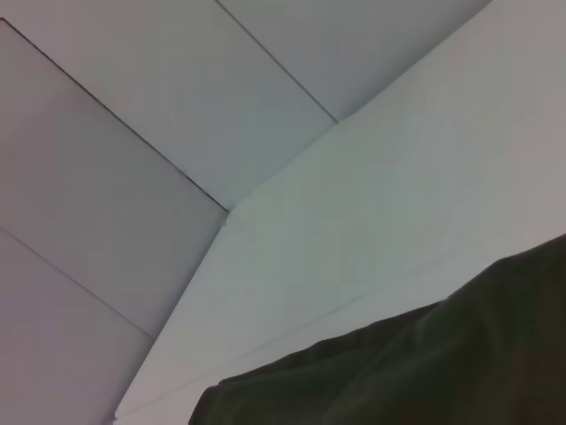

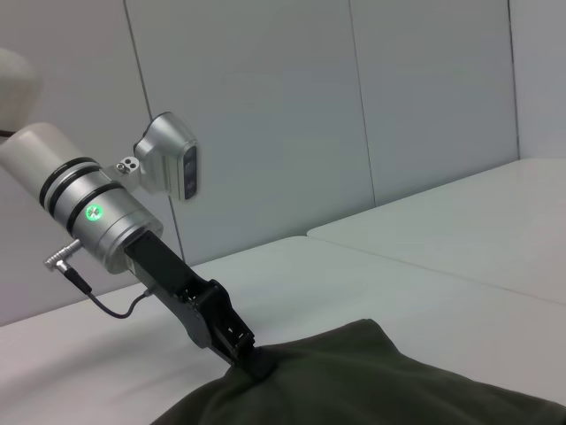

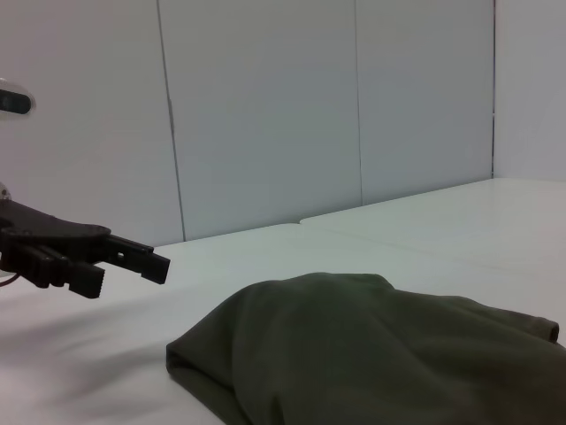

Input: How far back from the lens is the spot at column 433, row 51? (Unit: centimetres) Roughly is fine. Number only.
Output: 112
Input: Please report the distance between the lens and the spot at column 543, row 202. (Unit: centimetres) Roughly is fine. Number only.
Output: 96
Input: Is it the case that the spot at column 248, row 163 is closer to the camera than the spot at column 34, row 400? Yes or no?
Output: No
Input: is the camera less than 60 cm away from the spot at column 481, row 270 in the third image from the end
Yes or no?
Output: Yes
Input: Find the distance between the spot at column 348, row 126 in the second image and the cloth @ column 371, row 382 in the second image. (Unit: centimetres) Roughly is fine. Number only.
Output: 63
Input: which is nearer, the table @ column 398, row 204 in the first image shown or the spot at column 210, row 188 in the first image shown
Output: table @ column 398, row 204 in the first image shown
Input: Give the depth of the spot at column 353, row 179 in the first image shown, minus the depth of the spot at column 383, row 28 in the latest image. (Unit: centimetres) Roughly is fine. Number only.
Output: -27
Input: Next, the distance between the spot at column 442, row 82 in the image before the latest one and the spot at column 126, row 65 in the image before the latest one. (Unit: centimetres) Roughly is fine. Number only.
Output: 61
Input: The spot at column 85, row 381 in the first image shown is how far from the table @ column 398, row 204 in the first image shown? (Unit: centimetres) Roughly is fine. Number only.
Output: 66
